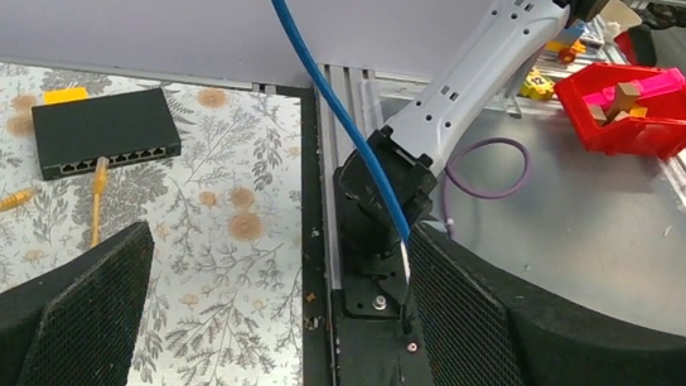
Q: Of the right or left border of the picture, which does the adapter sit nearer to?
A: Left.
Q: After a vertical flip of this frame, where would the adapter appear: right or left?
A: Left.
